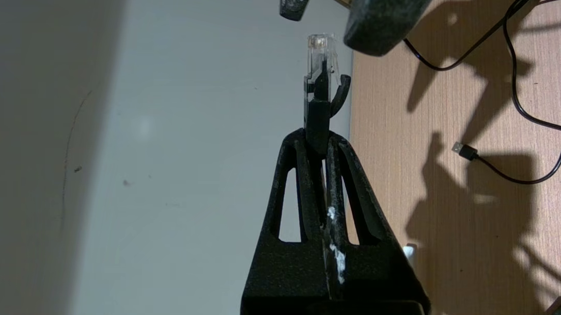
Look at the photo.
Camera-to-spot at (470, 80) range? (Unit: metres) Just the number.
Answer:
0.44
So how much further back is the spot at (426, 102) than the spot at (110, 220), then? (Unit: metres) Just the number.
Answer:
0.14
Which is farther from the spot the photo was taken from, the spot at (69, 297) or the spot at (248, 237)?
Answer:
spot at (248, 237)
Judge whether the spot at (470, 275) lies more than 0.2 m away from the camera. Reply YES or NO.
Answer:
YES
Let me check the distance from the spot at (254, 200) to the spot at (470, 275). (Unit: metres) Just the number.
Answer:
0.28
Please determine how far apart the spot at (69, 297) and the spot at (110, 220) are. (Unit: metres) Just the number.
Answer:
0.08
